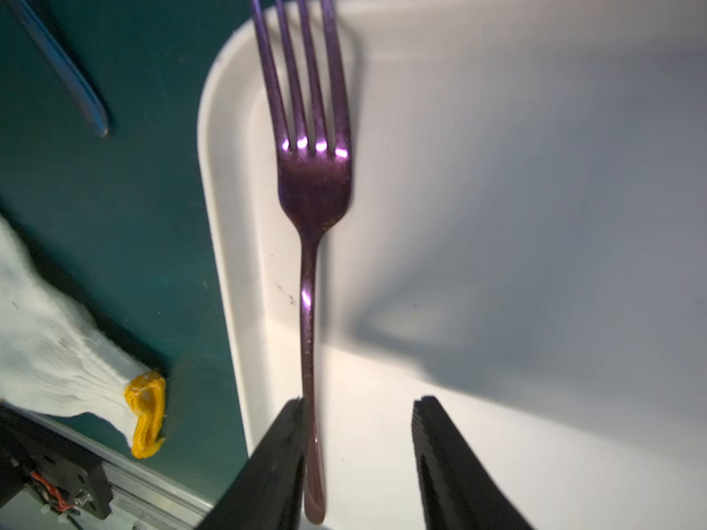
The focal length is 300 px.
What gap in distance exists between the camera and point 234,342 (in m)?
0.116

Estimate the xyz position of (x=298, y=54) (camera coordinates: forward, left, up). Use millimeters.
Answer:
(79, 15, 53)

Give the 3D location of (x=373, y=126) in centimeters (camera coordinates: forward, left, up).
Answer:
(8.2, -0.6, 3.6)

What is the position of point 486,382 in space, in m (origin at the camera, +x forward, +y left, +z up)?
(0.102, -0.045, -0.037)

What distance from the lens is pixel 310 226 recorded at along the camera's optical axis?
9.3 cm

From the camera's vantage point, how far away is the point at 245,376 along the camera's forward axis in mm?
123

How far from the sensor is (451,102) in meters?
0.074

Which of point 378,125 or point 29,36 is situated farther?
point 29,36

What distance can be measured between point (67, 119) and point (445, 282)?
15.8 cm

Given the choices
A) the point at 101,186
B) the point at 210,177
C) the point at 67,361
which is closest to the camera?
the point at 210,177

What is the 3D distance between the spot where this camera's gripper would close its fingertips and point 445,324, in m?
0.039

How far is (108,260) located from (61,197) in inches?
1.28

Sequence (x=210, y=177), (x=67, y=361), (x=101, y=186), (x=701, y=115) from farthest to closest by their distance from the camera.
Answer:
(x=67, y=361), (x=101, y=186), (x=210, y=177), (x=701, y=115)

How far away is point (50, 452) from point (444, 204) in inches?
13.03

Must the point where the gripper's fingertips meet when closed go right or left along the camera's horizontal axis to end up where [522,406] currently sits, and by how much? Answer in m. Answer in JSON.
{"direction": "right", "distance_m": 0.052}

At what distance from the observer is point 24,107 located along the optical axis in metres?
0.122

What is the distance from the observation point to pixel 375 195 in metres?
0.089

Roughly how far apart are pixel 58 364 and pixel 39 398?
35 mm

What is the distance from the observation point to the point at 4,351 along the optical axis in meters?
0.176

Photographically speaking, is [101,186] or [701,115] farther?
[101,186]

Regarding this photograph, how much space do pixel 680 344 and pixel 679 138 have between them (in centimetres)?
5.1

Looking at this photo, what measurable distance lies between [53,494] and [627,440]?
39.3cm

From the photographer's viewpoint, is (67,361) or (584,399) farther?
(67,361)

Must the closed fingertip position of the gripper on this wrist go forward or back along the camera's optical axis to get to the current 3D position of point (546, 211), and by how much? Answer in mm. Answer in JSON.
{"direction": "back", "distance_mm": 18}

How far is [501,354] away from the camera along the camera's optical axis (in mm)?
97

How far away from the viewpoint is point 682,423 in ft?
0.289

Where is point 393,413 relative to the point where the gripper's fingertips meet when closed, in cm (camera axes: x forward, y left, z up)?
(2.4, -1.1, -0.7)
